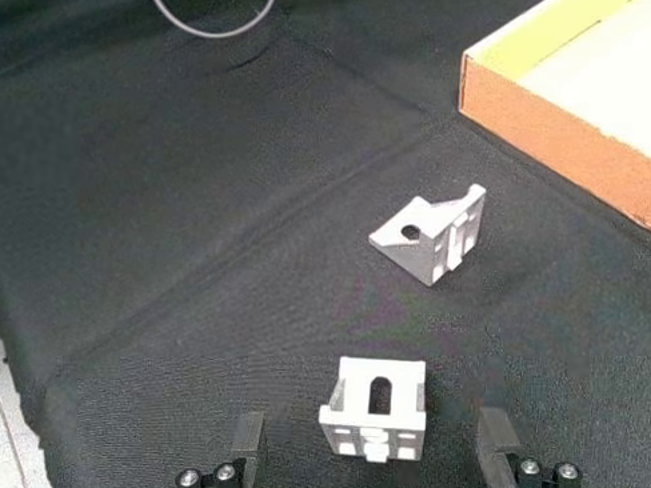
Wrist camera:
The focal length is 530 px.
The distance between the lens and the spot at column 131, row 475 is 209 mm.
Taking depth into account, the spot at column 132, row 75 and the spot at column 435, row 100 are 211 mm apart.
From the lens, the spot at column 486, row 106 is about 291 mm away.
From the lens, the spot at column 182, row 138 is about 325 mm away.
